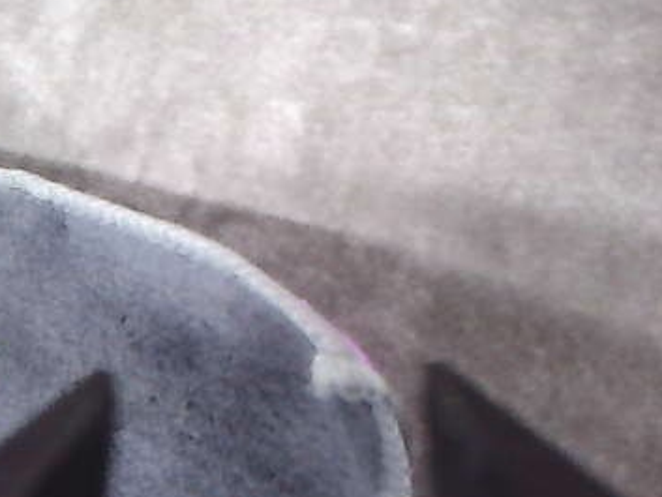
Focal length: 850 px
The spot at (300, 413) sits 14.9 cm from the camera.
The distance from the camera to the spot at (291, 173) comes out to 16.6 cm.
As far as I can tell, the spot at (372, 147) is 15.9 cm from the camera.
